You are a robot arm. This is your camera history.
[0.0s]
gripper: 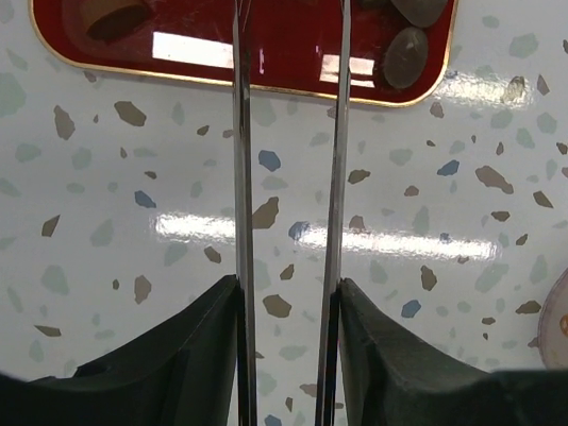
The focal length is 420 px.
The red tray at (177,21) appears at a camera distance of 255 mm.
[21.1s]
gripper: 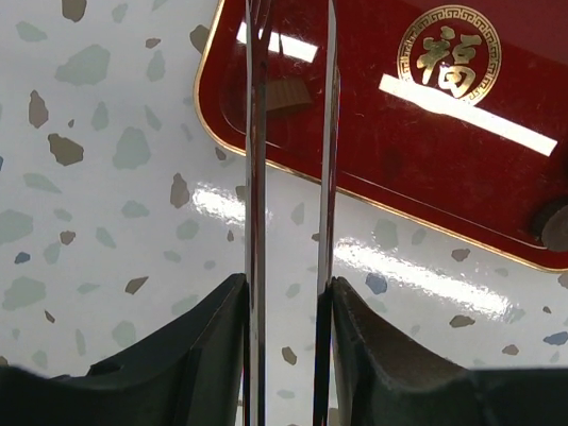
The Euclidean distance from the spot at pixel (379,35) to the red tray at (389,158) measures 66 mm.
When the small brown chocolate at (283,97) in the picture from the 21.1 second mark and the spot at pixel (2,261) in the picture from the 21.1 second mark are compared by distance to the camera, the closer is the small brown chocolate at (283,97) in the picture from the 21.1 second mark.
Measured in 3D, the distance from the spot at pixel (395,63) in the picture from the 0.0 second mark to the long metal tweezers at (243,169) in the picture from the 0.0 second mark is 115 mm.
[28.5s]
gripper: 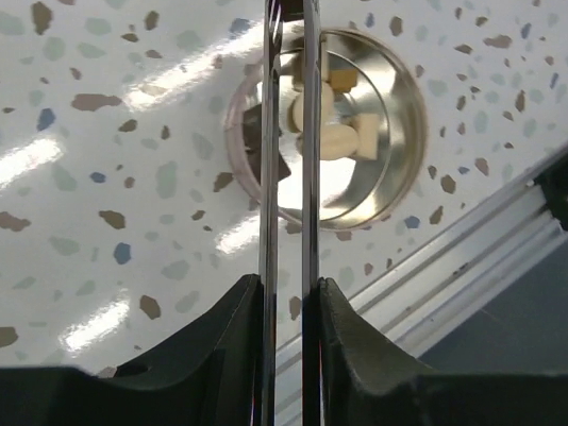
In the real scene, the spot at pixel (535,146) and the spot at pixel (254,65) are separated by 283 mm, point to point.
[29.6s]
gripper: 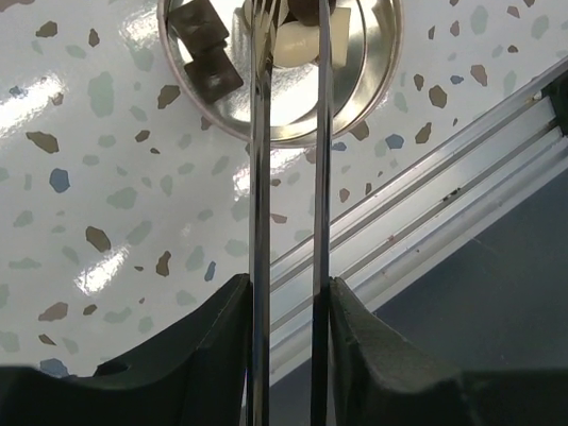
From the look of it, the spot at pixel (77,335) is 306 mm from the camera.
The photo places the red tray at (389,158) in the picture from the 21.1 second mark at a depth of 232 mm.
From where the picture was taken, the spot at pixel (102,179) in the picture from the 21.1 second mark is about 256 mm away.
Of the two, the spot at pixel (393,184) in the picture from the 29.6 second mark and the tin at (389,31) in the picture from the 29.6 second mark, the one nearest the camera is the tin at (389,31) in the picture from the 29.6 second mark.
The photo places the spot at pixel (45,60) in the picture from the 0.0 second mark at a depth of 262 mm.
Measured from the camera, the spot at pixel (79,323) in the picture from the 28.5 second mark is 306 mm away.
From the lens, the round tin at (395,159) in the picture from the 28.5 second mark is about 326 mm away.
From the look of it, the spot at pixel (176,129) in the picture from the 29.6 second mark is 286 mm from the camera.
